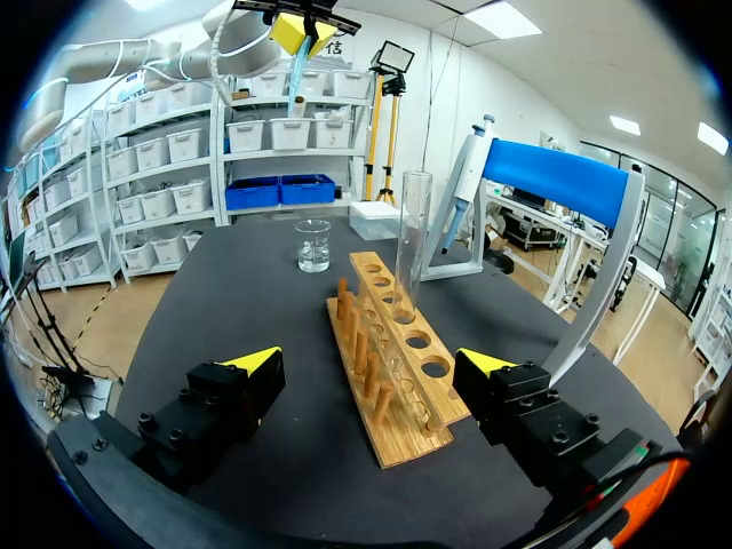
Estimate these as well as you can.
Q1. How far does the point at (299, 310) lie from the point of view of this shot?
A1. 33.6 cm or so.

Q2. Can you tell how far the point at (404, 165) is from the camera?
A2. About 244.2 cm.

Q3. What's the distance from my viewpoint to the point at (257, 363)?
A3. It's about 8.8 cm away.

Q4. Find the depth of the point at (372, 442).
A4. Looks like 16.9 cm.

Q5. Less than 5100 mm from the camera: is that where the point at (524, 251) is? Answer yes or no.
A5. yes

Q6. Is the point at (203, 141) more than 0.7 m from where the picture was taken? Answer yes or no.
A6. yes

